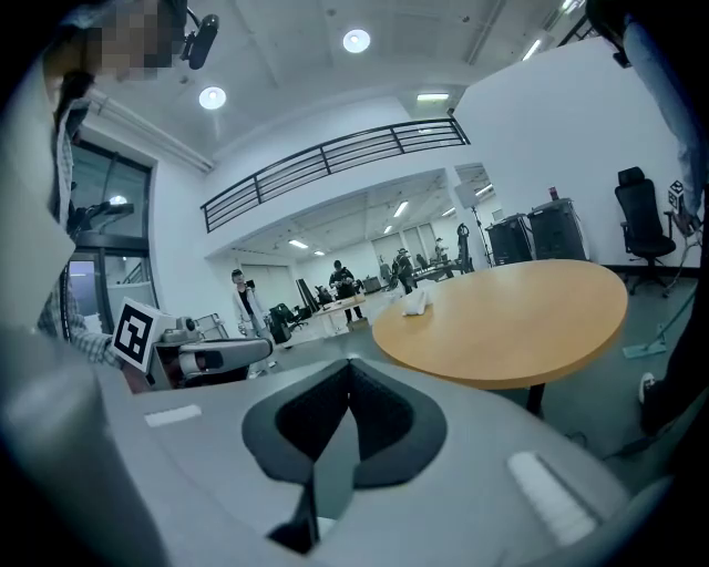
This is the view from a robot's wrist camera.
Calculate the distance from the spot at (x=428, y=212) to the spot at (x=219, y=245). Use meters. Reply in plain English.
=> That's roughly 5.29 m.
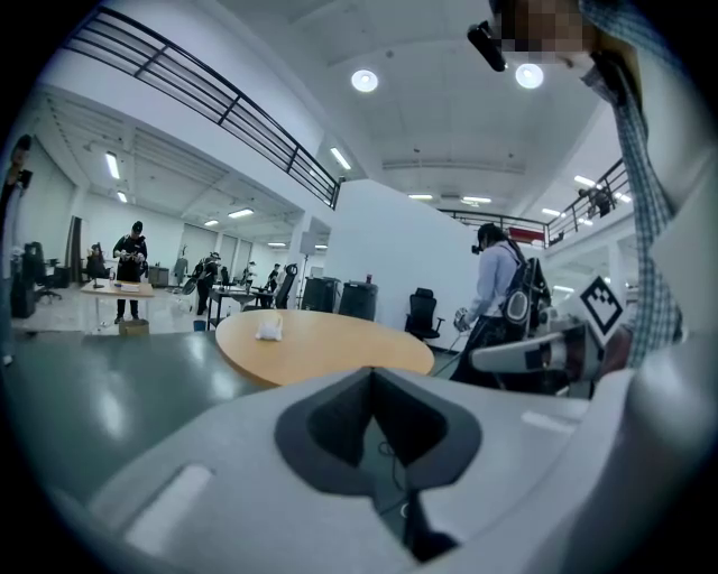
Calculate the distance from the spot at (x=419, y=285) to the spot at (x=349, y=191). Use meters. Reply in plain English.
=> That's roughly 2.55 m.
